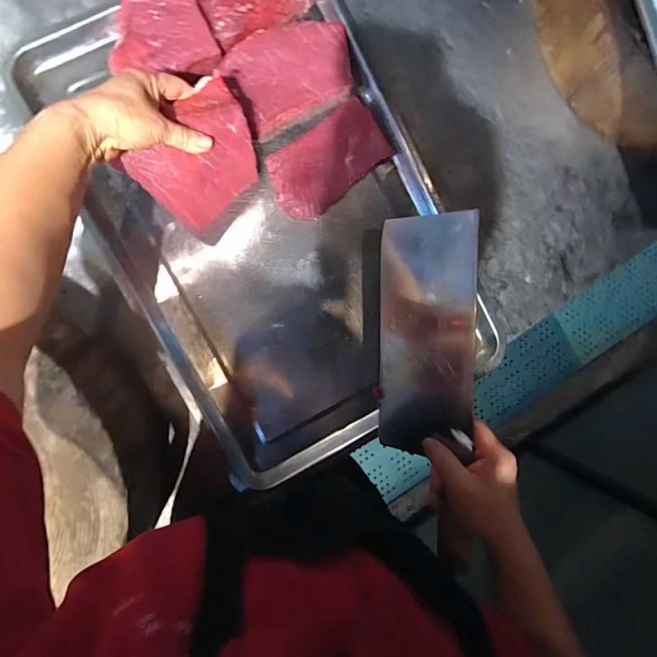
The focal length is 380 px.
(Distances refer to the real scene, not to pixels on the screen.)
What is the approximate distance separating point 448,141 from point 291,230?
0.239 metres

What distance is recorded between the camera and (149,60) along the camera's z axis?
42.4 centimetres

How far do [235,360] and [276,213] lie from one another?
19.0 cm

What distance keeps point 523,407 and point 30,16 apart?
1.515 metres

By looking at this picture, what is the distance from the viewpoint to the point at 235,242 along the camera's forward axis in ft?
1.581

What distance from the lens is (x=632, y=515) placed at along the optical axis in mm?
778

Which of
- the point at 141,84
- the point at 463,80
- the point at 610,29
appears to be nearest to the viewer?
the point at 141,84

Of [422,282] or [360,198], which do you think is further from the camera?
[360,198]

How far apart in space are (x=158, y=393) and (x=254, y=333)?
137 millimetres

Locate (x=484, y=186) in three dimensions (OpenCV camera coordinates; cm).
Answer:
(21.1, -19.1, 51.7)

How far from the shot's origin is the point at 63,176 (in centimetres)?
28.9

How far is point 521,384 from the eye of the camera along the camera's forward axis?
4.457 feet

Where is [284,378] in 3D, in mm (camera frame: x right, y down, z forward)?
(-57, 64, 496)

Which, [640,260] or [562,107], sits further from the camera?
[640,260]

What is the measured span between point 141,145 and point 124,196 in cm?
14.1

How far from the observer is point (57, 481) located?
36.3cm

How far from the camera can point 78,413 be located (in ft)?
1.191

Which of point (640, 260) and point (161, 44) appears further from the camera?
point (640, 260)

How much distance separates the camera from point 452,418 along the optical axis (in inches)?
14.56

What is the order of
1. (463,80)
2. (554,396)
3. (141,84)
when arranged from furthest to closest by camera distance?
(554,396) > (463,80) > (141,84)

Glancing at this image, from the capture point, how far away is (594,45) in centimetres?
44.4

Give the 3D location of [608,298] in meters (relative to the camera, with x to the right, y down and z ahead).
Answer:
(1.009, -0.107, 1.385)

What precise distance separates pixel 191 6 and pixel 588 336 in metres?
1.494
